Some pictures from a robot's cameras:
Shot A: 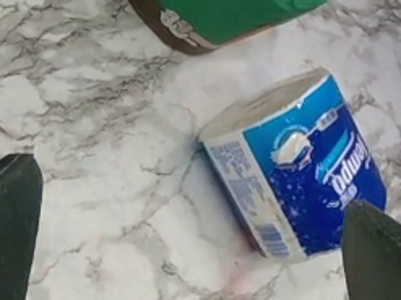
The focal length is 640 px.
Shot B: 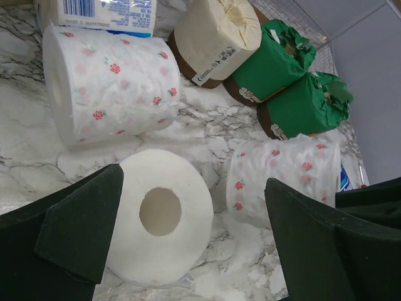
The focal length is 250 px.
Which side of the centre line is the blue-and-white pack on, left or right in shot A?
right

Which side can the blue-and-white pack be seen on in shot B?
left

